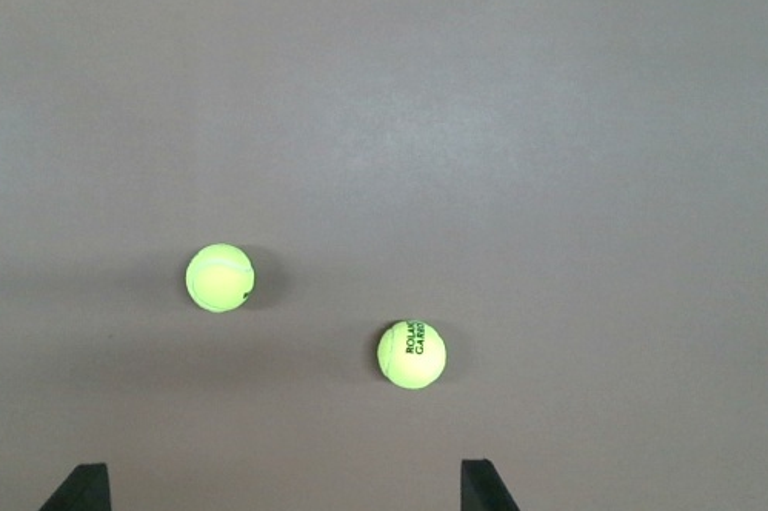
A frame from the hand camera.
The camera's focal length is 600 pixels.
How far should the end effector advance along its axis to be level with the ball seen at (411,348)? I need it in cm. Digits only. 41.2
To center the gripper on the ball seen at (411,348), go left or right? right
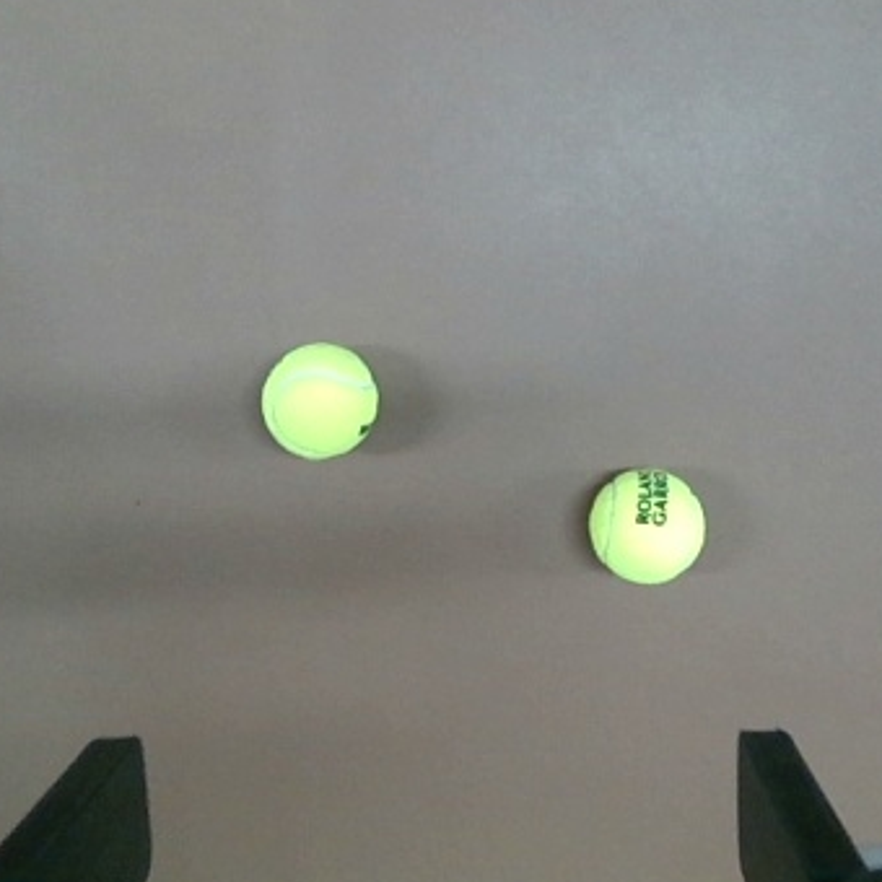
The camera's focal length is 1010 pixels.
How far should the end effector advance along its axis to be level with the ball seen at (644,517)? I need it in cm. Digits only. 41.1
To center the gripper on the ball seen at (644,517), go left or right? right
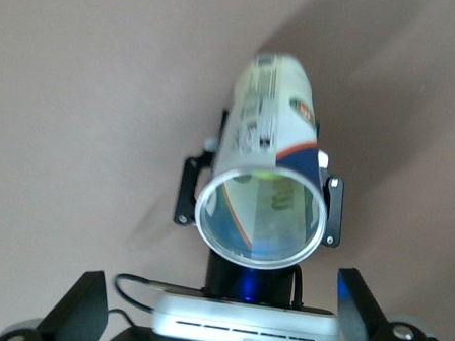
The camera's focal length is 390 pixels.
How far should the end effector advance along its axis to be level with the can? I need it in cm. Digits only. 4.8
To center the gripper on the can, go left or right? right
